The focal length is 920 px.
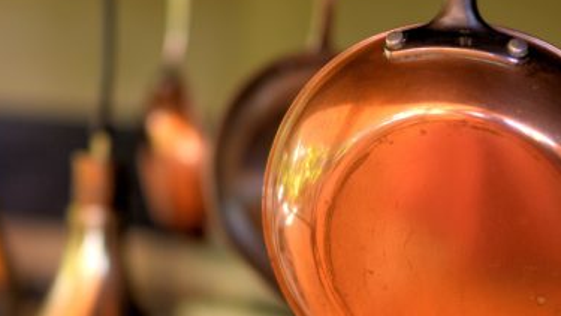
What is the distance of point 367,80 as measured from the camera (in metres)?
0.34

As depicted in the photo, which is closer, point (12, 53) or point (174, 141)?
point (174, 141)

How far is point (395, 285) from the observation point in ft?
1.12

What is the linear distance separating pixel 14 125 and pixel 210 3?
0.52m

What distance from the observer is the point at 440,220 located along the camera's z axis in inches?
13.1

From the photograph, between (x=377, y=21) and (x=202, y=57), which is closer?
(x=377, y=21)

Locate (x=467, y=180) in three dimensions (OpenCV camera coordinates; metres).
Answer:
(0.07, 0.01, 0.33)

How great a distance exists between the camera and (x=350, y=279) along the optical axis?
348mm

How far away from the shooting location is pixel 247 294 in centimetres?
147

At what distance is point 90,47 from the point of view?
192 cm

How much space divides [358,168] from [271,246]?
0.16ft

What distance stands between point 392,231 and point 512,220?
0.14 ft

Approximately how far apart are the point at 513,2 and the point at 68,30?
40.4 inches

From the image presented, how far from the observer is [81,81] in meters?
1.94

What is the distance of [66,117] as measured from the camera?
1.92m

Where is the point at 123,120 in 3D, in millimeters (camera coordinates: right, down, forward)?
(-320, -76, 1865)

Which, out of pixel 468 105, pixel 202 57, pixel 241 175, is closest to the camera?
pixel 468 105

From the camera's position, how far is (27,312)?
156 centimetres

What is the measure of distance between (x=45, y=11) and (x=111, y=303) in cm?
148

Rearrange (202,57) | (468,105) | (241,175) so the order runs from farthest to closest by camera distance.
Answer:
(202,57) > (241,175) > (468,105)

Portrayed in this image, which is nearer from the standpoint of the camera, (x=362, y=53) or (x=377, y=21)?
(x=362, y=53)

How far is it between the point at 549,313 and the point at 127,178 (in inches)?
14.2

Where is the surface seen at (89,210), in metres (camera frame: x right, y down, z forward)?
(-0.13, 0.03, 0.60)
